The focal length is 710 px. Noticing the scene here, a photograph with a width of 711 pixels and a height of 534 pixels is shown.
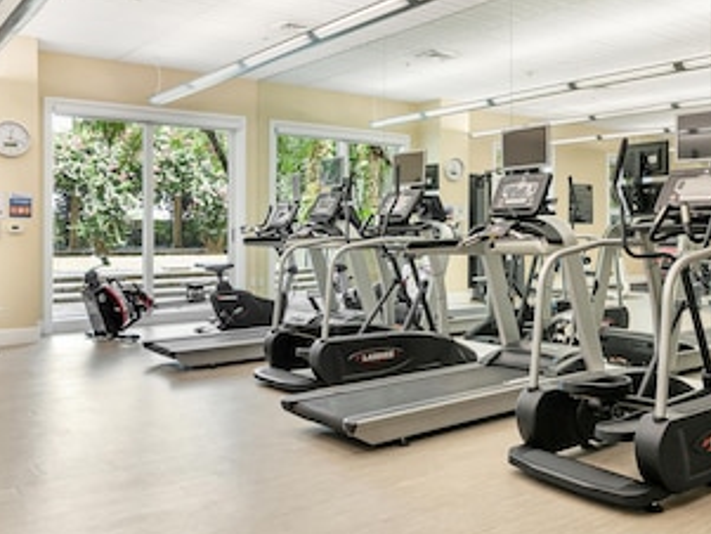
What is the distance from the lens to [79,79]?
9333mm

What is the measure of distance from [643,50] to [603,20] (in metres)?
1.23

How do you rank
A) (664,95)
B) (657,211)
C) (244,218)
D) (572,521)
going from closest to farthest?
(572,521) → (657,211) → (664,95) → (244,218)

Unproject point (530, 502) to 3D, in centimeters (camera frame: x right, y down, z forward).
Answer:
(80, 105, 320)

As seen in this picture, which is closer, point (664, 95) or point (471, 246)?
point (471, 246)

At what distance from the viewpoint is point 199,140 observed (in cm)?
1023

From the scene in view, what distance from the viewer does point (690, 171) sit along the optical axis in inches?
145

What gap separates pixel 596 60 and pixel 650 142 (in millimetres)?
3820

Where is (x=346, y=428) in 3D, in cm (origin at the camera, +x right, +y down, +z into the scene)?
(-3, 88, 403)

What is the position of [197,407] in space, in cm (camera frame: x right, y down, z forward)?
(-106, 96, 518)

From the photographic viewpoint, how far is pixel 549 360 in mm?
5046

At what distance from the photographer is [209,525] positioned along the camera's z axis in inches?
125

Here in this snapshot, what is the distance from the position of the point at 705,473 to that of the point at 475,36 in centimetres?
596

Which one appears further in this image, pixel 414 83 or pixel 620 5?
pixel 414 83

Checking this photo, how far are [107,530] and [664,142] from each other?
13.7 ft

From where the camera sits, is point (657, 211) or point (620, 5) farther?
point (620, 5)

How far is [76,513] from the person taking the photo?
3392mm

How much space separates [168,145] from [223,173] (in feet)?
2.67

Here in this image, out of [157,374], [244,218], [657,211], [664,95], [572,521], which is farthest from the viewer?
[244,218]

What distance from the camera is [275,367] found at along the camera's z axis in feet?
19.5

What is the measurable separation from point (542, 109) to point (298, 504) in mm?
6566

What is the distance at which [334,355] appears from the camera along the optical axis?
5169 millimetres

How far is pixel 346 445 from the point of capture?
416cm
